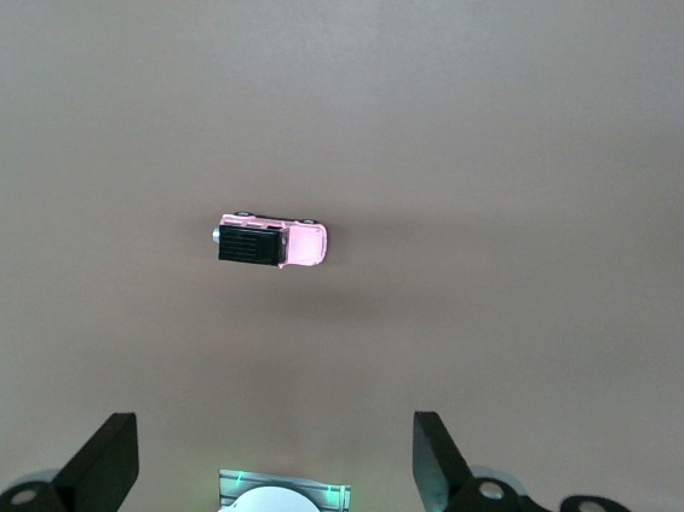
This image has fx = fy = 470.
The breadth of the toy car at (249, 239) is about 2 inches.
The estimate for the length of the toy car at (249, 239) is 5 inches.
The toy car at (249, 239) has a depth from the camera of 21 inches.
